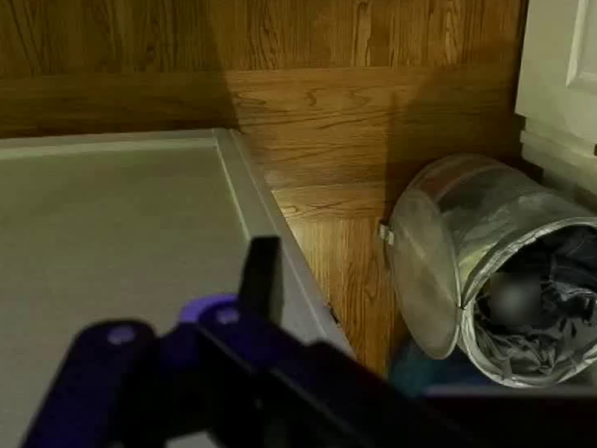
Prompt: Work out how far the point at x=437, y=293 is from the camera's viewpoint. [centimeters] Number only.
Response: 142.5

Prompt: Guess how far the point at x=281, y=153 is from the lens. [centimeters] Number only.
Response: 161.3

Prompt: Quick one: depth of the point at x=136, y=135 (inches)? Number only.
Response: 57.2

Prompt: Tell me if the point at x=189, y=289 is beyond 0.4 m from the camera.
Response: yep

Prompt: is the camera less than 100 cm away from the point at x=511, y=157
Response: nope

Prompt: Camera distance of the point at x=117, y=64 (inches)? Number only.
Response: 57.0

